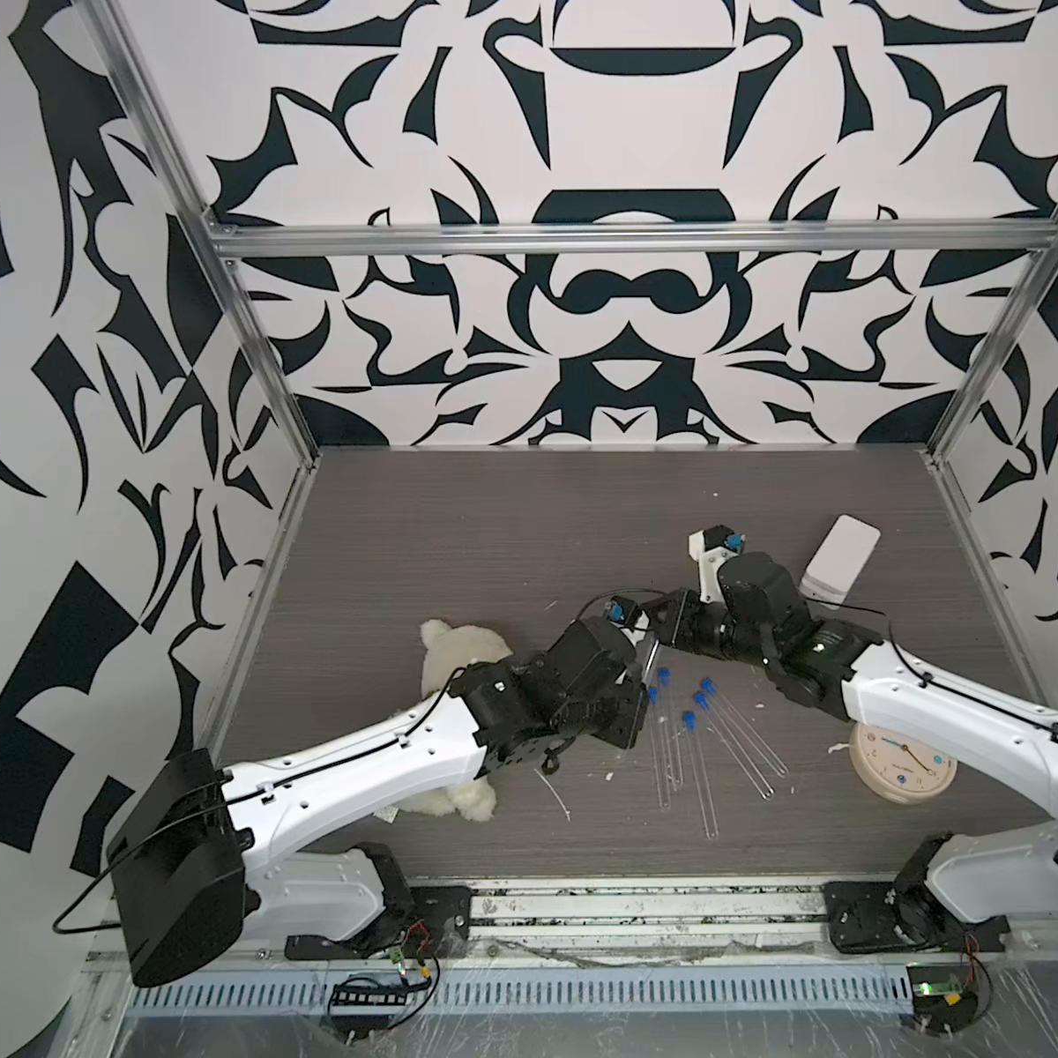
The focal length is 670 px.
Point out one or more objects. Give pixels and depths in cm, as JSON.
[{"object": "white rectangular box", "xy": [846, 547], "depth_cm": 103.6}]
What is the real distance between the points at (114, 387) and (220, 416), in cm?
22.0
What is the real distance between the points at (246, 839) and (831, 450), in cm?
113.7
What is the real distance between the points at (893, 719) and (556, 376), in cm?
79.2
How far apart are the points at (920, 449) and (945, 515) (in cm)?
17.2
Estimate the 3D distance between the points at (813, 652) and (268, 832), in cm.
45.3
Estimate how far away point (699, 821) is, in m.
0.827
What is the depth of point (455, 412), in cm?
121.0
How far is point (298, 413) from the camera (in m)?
1.193
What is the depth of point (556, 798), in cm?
84.5
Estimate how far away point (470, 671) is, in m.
0.587
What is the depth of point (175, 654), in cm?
89.9
